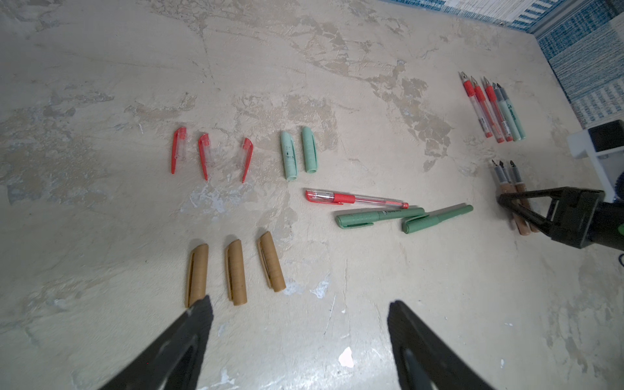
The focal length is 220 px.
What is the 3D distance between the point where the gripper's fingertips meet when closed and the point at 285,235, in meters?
0.16

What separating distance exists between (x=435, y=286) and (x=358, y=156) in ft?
0.63

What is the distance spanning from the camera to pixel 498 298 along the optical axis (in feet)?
1.03

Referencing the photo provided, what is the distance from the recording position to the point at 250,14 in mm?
331

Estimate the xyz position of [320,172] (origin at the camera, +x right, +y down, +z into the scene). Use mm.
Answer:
(28, -19, 288)

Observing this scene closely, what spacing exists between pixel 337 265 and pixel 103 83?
326mm

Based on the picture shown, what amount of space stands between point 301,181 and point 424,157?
21.5cm

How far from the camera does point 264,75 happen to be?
306 millimetres

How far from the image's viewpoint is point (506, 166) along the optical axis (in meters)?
0.41

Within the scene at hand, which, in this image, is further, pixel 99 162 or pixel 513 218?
pixel 513 218

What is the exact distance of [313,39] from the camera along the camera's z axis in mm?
353

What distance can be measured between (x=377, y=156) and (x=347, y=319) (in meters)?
0.21

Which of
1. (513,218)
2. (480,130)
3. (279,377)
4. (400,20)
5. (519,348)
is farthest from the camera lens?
(400,20)

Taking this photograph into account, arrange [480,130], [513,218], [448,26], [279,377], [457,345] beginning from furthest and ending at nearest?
[448,26], [480,130], [513,218], [457,345], [279,377]

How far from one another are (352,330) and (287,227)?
0.13 m

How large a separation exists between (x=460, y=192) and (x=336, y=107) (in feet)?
0.78

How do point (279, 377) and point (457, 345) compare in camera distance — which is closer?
point (279, 377)

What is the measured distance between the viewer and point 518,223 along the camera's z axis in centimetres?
36.2

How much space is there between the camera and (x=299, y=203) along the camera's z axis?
0.27 metres

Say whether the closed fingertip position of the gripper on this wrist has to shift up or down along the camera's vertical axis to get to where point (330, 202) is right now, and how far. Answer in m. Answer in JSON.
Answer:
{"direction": "up", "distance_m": 0.035}

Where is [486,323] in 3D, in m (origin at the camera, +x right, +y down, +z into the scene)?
(0.253, 0.171, 0.296)

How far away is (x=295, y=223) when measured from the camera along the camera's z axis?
0.849 ft

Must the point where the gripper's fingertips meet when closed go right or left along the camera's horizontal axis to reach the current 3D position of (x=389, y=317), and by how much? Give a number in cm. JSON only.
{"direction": "right", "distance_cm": 3.7}

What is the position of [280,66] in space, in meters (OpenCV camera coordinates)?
(-0.028, -0.166, 0.318)

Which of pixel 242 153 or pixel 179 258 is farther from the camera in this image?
pixel 242 153

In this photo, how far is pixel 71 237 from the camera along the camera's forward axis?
7.74 inches

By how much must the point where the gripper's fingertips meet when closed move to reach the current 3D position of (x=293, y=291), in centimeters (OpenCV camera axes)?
(-0.6, 5.4, 14.3)
